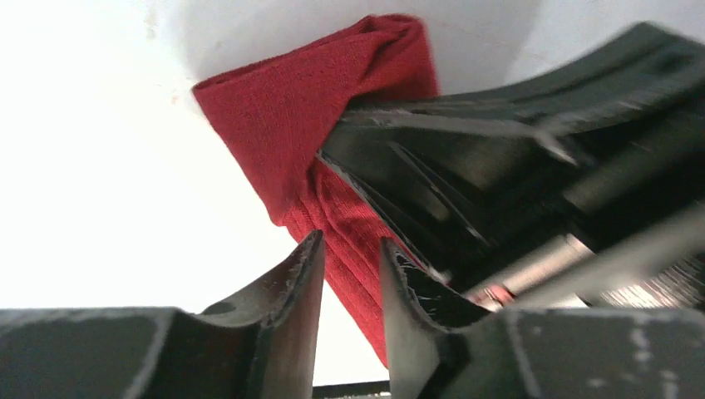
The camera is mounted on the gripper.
Q1. Now find how far the surface at (17, 150) is from the surface at (648, 107). Use metres. A rough figure will do. Digits only.
A1. 0.20

Q2. The surface at (163, 225) or the surface at (389, 74), farther from camera?
A2. surface at (163, 225)

Q3. From the camera, how far is the surface at (372, 27) (metres)? A rough figure will do. Digits only.
A3. 0.13

Q4. The surface at (17, 150) — depth (metres)? A rough figure will do. Digits only.
A4. 0.13

Q5. Measure how much further back the surface at (333, 17) is relative to the surface at (648, 107). Use metres. A rough figure will do. Digits only.
A5. 0.04

Q6. How much distance lies between the surface at (163, 225) and the surface at (609, 209), point to point (metres)? A rough figure will do. Digits only.
A6. 0.18

Q7. Find the distance between the surface at (609, 209) and the camera. Use metres. A rough figure will do. Digits only.
A7. 0.11

Q8. What's the 3D distance the surface at (333, 17) to the surface at (389, 74) (metres)? A rough figure will do. Digits only.
A8. 0.03

